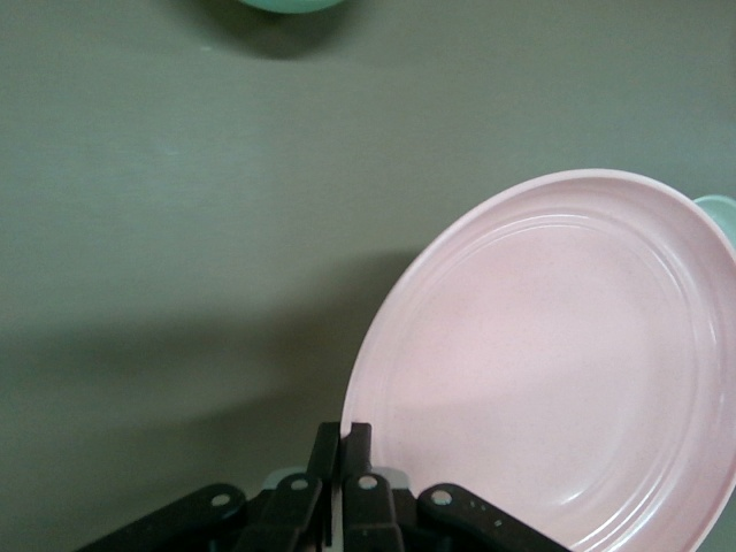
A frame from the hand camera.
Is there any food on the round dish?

No, the dish is empty.

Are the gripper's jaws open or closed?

The jaws are closed, or very nearly so, at the rim of the plate.

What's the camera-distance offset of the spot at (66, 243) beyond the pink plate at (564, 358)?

Approximately 40 mm.

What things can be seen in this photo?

A pink plate, parts of two mint-green objects at the edges, and a black gripper are in view over a plain grey-green surface.

